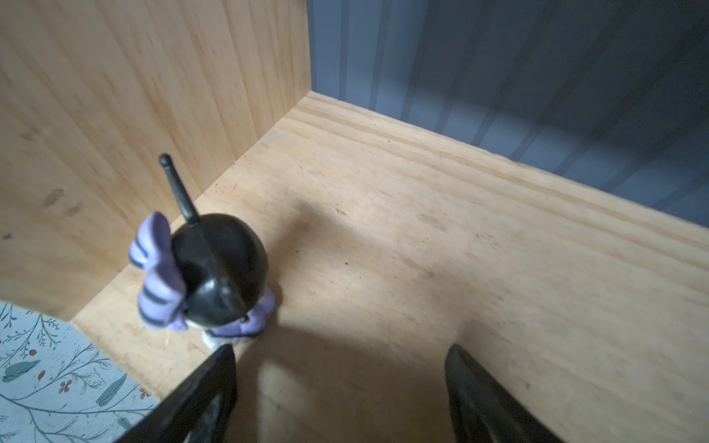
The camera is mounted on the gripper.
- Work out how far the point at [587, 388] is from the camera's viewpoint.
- Approx. 9.8 cm
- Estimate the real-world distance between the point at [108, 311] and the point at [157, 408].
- Approx. 7.4 cm
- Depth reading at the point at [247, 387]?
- Approx. 9.5 cm
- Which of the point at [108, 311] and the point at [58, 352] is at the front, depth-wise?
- The point at [108, 311]
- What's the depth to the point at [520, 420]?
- Approx. 6.3 cm
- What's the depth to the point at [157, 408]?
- Approx. 6.1 cm
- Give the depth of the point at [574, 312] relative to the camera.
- Approx. 11.4 cm
